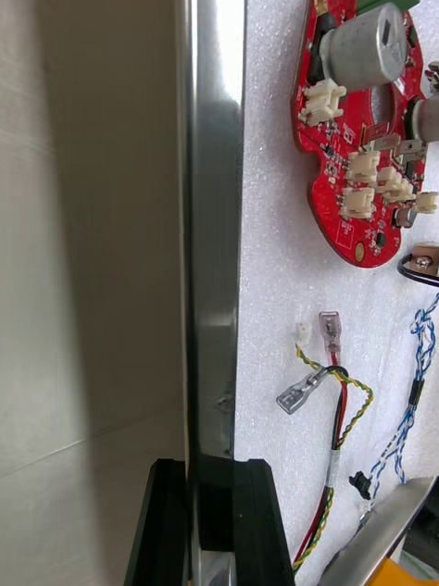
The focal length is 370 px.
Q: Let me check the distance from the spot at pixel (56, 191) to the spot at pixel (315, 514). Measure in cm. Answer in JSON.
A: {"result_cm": 25.9}
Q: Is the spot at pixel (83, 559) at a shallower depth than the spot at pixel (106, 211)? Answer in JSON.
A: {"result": false}
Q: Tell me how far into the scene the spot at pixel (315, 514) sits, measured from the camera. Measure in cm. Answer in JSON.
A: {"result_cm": 24.8}
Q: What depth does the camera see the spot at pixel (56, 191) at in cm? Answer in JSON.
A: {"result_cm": 9.3}
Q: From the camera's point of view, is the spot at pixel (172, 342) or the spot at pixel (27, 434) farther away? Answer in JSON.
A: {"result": "spot at pixel (172, 342)"}
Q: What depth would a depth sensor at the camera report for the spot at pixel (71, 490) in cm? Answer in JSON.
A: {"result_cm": 12.4}
